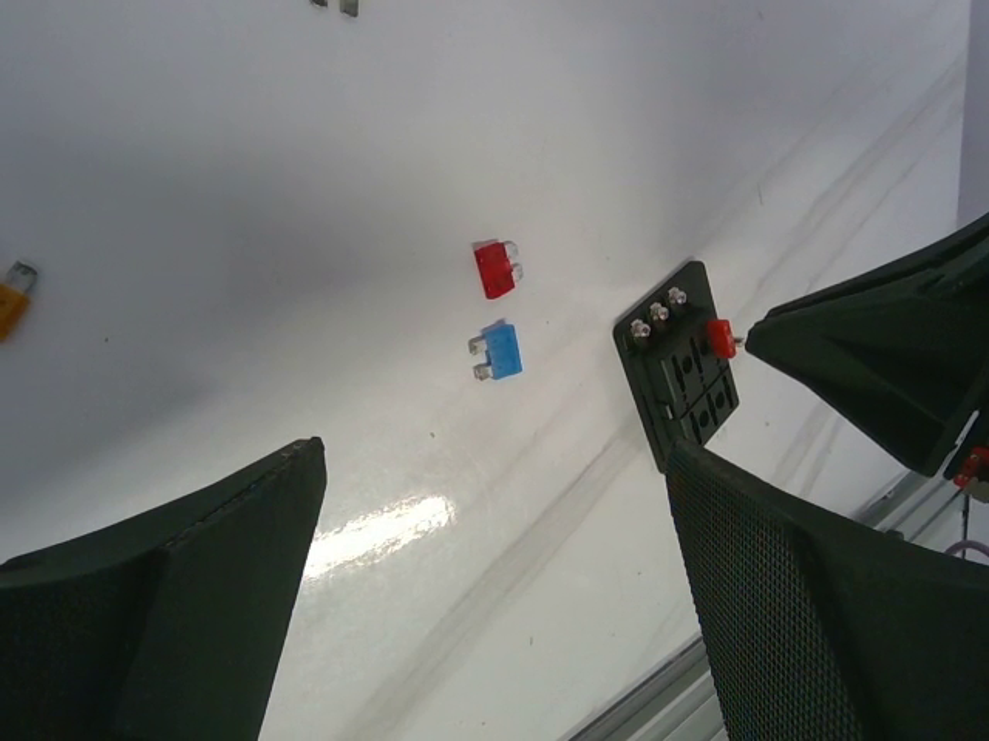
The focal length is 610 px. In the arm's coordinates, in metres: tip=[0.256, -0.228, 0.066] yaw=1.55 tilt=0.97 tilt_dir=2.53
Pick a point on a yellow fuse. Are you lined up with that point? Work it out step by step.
Yellow fuse: at (22, 277)
Spot straight below the gripper: (358, 410)
Error right in the picture ≈ -0.083 m
Error up in the picture ≈ 0.041 m
Picture right, in the arm's axes = (cos(yaw), sin(yaw)) = (cos(1.55), sin(1.55)) = (0.021, 1.000)
Picture up, in the arm's axes = (-sin(yaw), cos(yaw)) = (-1.000, 0.021)
Move = error right × picture right + error up × picture up = -0.083 × (0.021, 1.000) + 0.041 × (-1.000, 0.021) = (-0.043, -0.082) m
Target = tip + move = (0.256, -0.228) + (-0.043, -0.082) = (0.213, -0.310) m
Length of the move = √((-0.043)² + (-0.082)²) = 0.093 m
Lined up (within 0.02 m)? 0.093 ≥ 0.02, so no
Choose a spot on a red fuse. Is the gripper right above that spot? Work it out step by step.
Red fuse: at (499, 266)
Spot straight below the gripper: (358, 410)
Error right in the picture ≈ 0.056 m
Error up in the picture ≈ 0.048 m
Picture right, in the arm's axes = (cos(yaw), sin(yaw)) = (cos(1.55), sin(1.55)) = (0.021, 1.000)
Picture up, in the arm's axes = (-sin(yaw), cos(yaw)) = (-1.000, 0.021)
Move = error right × picture right + error up × picture up = 0.056 × (0.021, 1.000) + 0.048 × (-1.000, 0.021) = (-0.047, 0.057) m
Target = tip + move = (0.256, -0.228) + (-0.047, 0.057) = (0.209, -0.171) m
Length of the move = √((-0.047)² + 0.057²) = 0.074 m
Lined up (within 0.02 m)? 0.074 ≥ 0.02, so no
